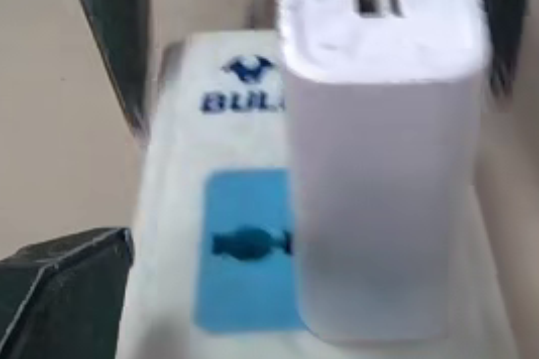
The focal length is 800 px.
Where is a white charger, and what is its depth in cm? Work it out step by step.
Location: (378, 124)
Edge pixels: (287, 132), (479, 122)
Apparent span = √((479 - 287)² + (132 - 122)²) = 192 px
True span ≈ 2.2 cm
Depth = focal length × true span / apparent span = 800 × 2.2 / 192 = 9.2 cm
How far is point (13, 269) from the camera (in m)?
0.076
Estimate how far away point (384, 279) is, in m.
0.105
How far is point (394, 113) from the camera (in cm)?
9.0
